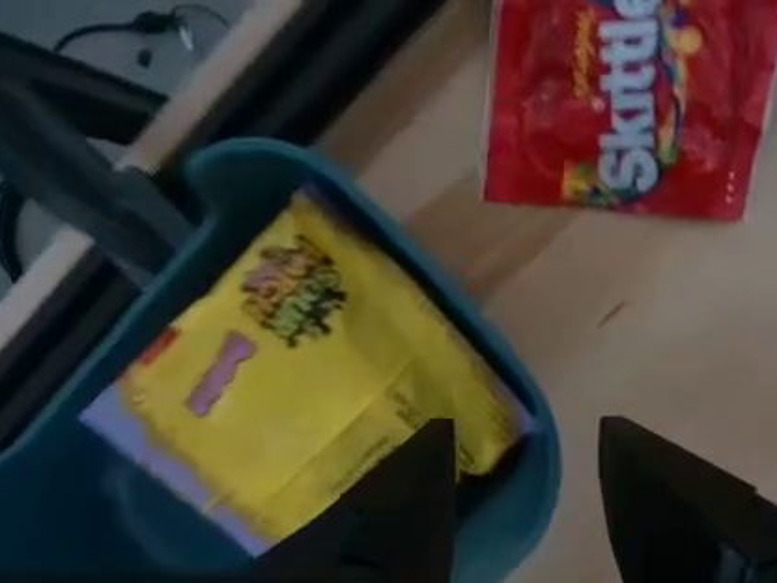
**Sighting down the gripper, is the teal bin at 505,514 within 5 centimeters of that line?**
Yes.

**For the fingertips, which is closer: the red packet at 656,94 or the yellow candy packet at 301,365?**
The yellow candy packet.

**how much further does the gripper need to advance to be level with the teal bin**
~1.6 centimeters.

